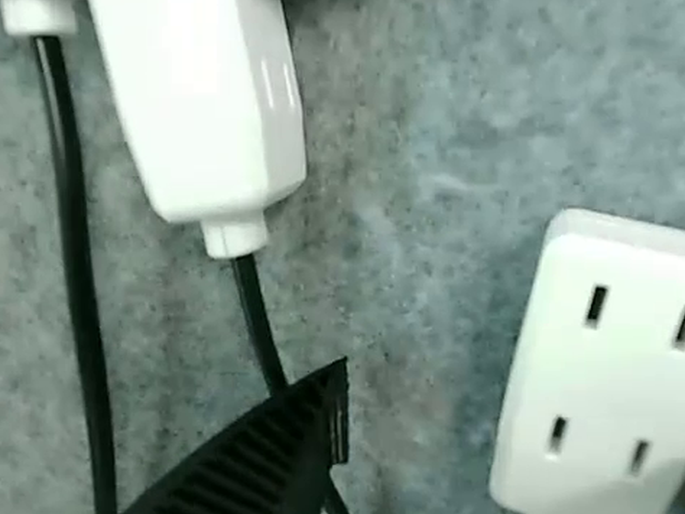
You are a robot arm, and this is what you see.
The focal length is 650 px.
In terms of distance to the camera, which is greater: the spot at pixel (109, 312) or the spot at pixel (678, 285)? Tell me briefly. The spot at pixel (109, 312) is deeper.
Find the difference in distance from the camera, the spot at pixel (380, 501) versus the spot at pixel (244, 221). Tell me briefly. By about 0.027 m.
Estimate the distance between the camera and the spot at pixel (133, 282). Tell me briefly. It's about 0.134 m away.
Is the separation between the spot at pixel (62, 192) and the camera under 0.3 m? yes
I'd like the distance from the camera to the spot at pixel (479, 467). Tell me briefly. Depth: 0.121 m.
Please determine how far apart the spot at pixel (109, 312) and the spot at pixel (133, 282) are. Tell me briefly. It's about 0.010 m.
Distance, the spot at pixel (380, 501) to the spot at pixel (678, 285)? Tell me briefly. I get 0.074 m.
